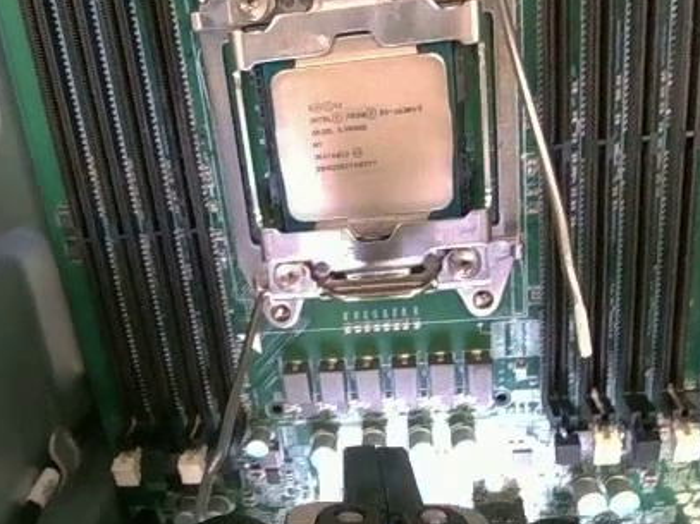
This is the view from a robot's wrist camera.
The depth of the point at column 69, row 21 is 0.163 metres.
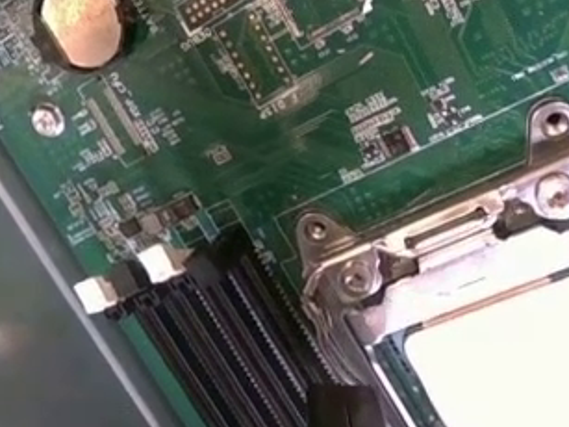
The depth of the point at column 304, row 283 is 0.169 metres.
